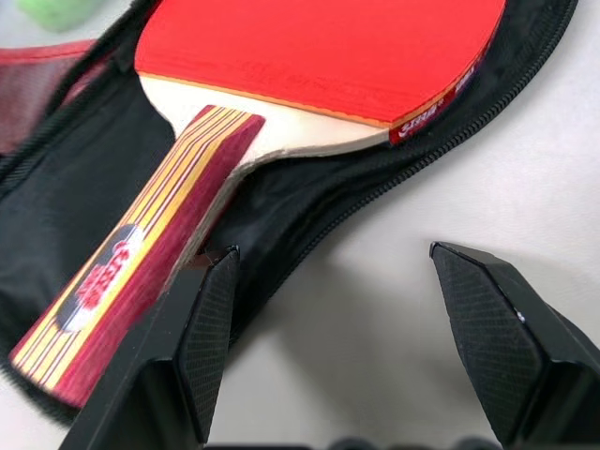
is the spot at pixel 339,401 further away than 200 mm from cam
No.
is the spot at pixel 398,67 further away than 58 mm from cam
Yes.
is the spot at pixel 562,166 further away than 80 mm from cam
Yes.
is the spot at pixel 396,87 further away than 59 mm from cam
Yes.
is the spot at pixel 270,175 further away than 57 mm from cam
Yes.
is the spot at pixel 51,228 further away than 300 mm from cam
No.
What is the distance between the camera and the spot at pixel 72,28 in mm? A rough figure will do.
222 mm.
